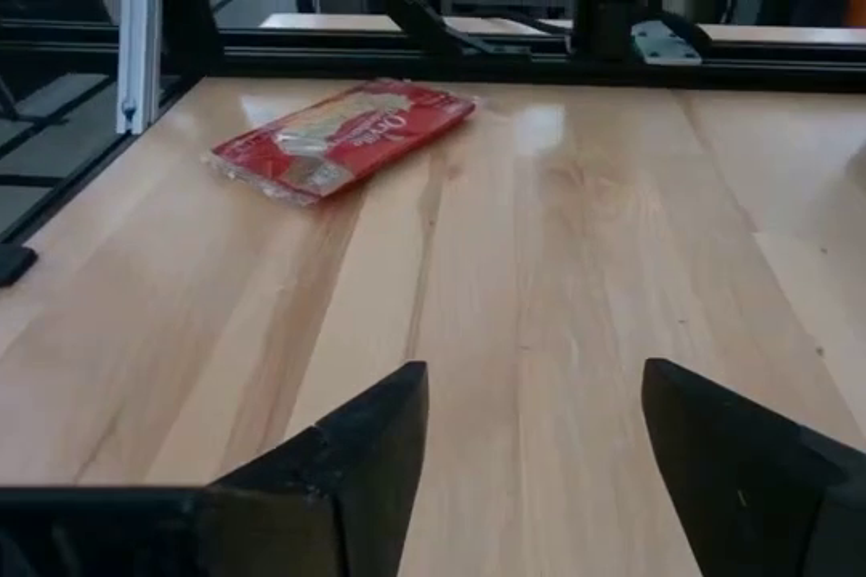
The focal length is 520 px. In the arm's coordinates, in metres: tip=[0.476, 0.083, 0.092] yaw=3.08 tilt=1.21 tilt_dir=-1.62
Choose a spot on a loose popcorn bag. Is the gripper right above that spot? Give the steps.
Loose popcorn bag: at (345, 137)
Going straight down, the gripper lands at: (524, 557)
Gap right in the picture ≈ -0.106 m
Gap up in the picture ≈ 0.258 m
Picture right, in the arm's axes = (cos(yaw), sin(yaw)) = (cos(3.08), sin(3.08)) = (-0.998, 0.062)
Picture up, in the arm's axes = (-sin(yaw), cos(yaw)) = (-0.062, -0.998)
Move = gap right × picture right + gap up × picture up = -0.106 × (-0.998, 0.062) + 0.258 × (-0.062, -0.998) = (0.090, -0.264) m
Goal = tip + move = (0.476, 0.083) + (0.090, -0.264) = (0.566, -0.181) m
Distance to move = √(0.090² + (-0.264)²) = 0.279 m
Lined up (within 0.02 m)? 0.279 ≥ 0.02, so no
